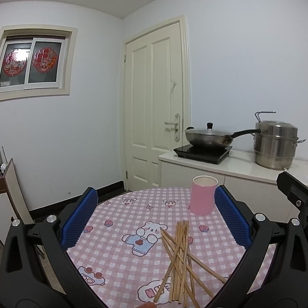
Depth comparison of the point at column 33, row 148 and the pink cup at column 203, row 195: the farther is the point at column 33, row 148.
From the viewpoint of this photo, the chopsticks at column 180, row 258 is 26 cm away.
The depth of the worktop at column 117, row 239 is 33 cm.
The extra depth of the point at column 152, row 98 over the point at column 228, row 220 is 134 cm.
